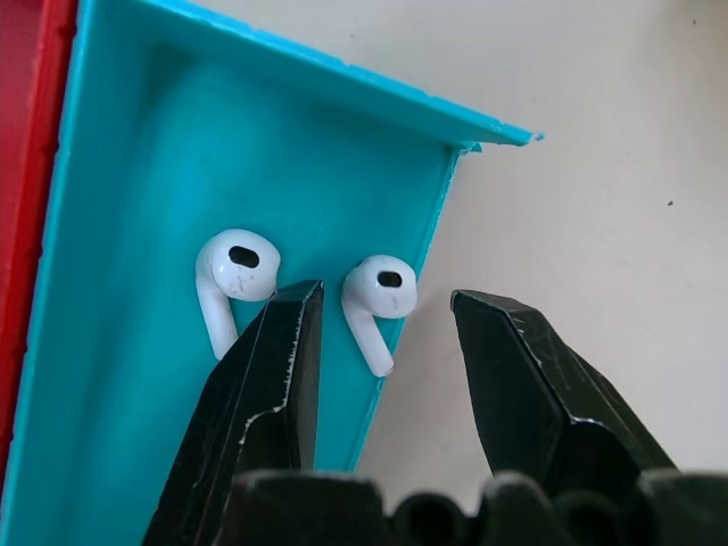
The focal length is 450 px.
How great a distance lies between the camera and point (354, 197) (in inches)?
4.19

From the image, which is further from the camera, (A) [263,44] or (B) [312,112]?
(B) [312,112]

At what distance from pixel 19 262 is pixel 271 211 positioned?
4.9 cm

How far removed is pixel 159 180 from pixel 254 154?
22mm

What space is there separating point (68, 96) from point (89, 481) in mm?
96

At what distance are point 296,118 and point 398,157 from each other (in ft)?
0.082

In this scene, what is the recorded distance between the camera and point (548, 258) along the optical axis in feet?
0.410

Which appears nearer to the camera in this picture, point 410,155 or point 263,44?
point 263,44

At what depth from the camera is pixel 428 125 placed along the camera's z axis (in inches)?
3.57

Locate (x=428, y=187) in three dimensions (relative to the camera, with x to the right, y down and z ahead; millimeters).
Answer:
(17, -21, 109)

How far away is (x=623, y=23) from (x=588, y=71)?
0.049 feet

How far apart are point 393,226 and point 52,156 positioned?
0.230 feet

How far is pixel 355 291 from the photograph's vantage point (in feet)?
0.350

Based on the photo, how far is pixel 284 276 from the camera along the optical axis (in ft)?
0.356

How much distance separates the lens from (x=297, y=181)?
0.103 meters

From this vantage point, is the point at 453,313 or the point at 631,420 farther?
the point at 453,313

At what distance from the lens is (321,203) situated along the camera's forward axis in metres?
0.105

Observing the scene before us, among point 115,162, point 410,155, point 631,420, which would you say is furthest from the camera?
point 410,155

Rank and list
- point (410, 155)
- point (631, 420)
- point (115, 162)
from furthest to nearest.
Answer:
point (410, 155) > point (115, 162) > point (631, 420)

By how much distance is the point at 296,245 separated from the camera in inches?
4.21

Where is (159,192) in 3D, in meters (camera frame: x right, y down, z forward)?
(-0.045, -0.018, 0.101)

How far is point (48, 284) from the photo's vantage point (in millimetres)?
72

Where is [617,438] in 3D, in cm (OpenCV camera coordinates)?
(3.5, 2.2, 6.0)
